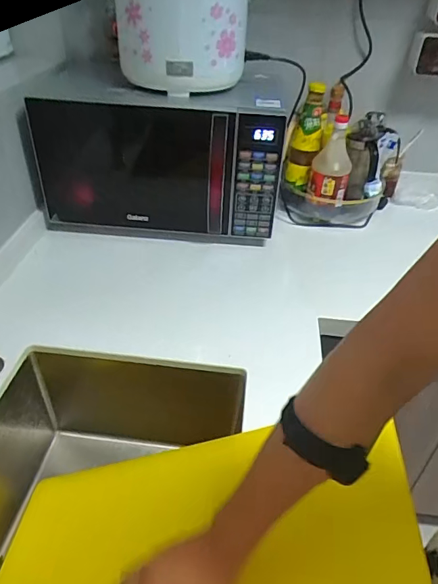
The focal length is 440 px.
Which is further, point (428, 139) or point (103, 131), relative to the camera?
point (428, 139)

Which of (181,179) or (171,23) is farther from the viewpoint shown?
(181,179)

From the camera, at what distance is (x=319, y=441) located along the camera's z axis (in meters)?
0.35

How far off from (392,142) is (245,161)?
1.363ft

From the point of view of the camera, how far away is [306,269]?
1053 millimetres

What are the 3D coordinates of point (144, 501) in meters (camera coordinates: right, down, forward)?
(-0.098, 0.274, 0.575)

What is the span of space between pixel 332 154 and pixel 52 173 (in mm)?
589

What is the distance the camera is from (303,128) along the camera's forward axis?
97.2cm

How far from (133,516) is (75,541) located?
0.09 metres

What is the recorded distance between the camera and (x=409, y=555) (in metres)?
0.41

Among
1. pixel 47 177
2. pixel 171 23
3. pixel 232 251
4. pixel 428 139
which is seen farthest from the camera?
pixel 428 139

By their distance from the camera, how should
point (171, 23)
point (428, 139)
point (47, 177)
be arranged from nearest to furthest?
point (171, 23) → point (47, 177) → point (428, 139)

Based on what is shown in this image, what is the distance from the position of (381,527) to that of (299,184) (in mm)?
776

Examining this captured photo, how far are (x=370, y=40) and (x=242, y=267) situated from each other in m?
0.59

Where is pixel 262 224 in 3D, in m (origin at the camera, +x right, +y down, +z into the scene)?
(0.091, -0.142, 0.916)

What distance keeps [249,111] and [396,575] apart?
0.71 metres

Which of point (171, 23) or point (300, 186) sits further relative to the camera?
point (300, 186)

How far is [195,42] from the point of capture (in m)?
0.79

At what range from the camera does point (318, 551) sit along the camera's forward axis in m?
0.43

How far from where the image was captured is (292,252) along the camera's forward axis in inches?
39.80

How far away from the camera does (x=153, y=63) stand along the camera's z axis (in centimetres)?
77.6

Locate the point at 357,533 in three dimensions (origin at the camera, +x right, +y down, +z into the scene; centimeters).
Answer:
(13.5, 23.7, 43.0)

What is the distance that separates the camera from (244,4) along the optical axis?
2.587 feet
